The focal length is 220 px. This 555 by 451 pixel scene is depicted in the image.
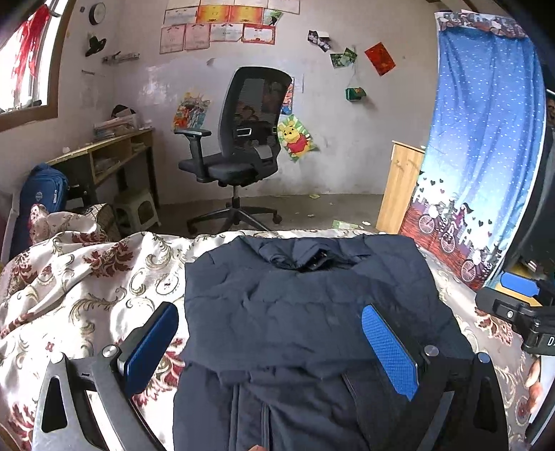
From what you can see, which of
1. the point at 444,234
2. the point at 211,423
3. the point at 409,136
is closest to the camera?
the point at 211,423

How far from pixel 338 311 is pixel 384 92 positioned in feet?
8.067

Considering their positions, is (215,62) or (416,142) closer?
(215,62)

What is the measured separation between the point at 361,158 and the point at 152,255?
7.339ft

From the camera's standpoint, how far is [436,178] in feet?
3.013

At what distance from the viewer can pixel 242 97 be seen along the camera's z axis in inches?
34.07

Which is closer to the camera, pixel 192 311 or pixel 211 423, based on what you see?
pixel 211 423

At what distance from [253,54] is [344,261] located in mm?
1859

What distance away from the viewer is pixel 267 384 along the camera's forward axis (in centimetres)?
22.2

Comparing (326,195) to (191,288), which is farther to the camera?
(326,195)

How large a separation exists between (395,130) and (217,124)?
1.910 meters

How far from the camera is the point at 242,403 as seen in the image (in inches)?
7.51

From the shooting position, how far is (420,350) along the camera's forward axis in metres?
0.060

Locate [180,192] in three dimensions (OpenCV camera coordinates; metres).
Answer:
(-0.867, -0.309, 1.845)

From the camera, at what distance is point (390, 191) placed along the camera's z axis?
1.497 meters

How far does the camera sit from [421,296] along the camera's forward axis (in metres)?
0.356

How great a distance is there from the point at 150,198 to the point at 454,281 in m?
1.731

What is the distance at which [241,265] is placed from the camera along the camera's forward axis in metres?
0.419

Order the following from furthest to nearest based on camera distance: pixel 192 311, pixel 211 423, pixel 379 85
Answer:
pixel 379 85 → pixel 192 311 → pixel 211 423

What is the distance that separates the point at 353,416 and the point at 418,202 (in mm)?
1135

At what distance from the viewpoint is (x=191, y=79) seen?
141.5 cm

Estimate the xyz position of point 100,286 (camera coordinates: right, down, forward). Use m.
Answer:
(-0.368, 0.120, 0.337)

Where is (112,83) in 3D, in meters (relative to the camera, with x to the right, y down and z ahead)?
(-1.344, -1.223, 1.159)
